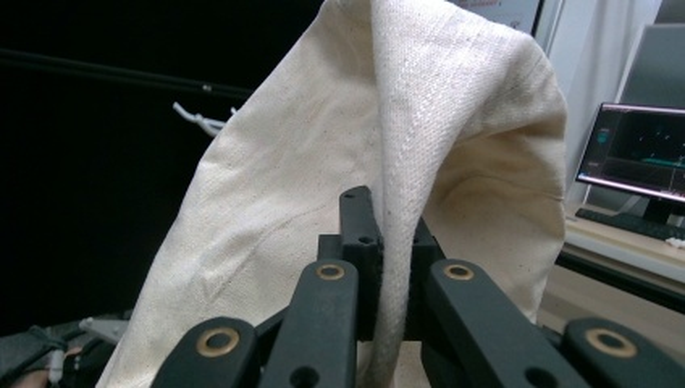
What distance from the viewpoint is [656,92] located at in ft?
5.13

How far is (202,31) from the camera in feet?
3.18

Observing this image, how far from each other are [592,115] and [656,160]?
0.987ft

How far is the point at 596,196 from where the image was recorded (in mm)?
1654

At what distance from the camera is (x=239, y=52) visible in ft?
3.44

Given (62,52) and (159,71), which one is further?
(159,71)

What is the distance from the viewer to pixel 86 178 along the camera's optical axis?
0.90 meters

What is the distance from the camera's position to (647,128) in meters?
1.37

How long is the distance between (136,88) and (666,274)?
160.4 cm

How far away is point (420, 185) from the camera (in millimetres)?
84

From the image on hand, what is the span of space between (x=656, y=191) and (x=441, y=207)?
5.466ft

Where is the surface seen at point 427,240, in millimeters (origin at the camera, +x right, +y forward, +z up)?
(20, 84, -11)

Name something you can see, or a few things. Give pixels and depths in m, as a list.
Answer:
- monitor (638, 154): 1.393 m
- fabric (396, 180): 0.084 m

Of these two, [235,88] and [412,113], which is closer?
[412,113]

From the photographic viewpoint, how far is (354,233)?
0.281ft

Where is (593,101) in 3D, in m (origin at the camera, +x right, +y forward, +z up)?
(1.067, 1.477, 0.392)

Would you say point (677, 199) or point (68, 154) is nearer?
point (68, 154)
